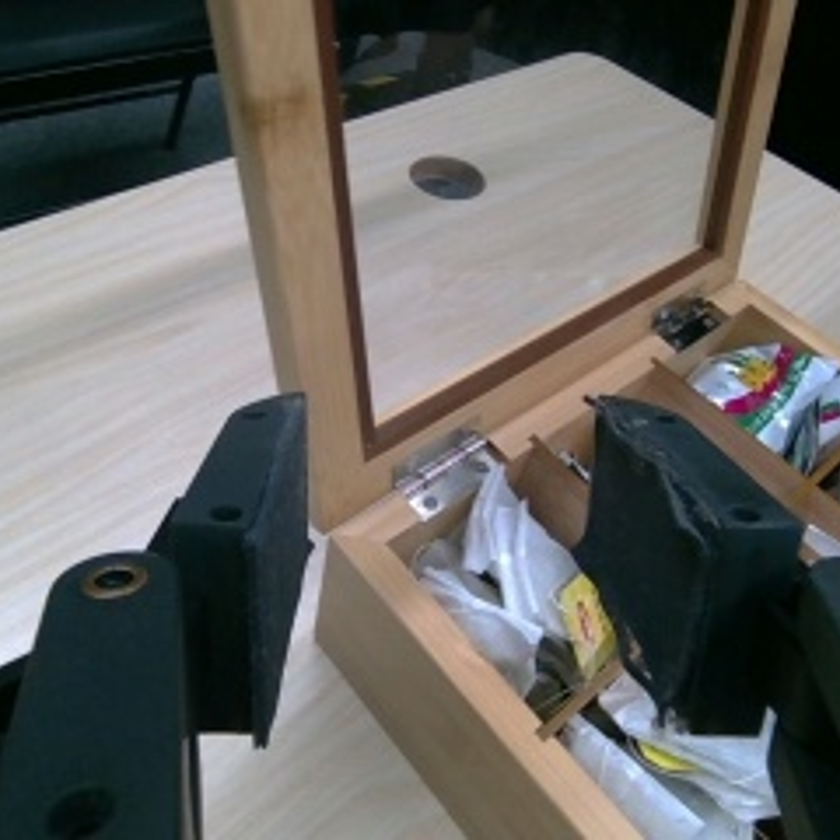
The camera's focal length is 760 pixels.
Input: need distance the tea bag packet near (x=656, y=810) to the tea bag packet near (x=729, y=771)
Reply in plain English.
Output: They're about 0.9 inches apart.
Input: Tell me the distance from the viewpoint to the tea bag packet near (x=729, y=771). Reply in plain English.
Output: The camera is 7.7 inches from the tea bag packet near (x=729, y=771).
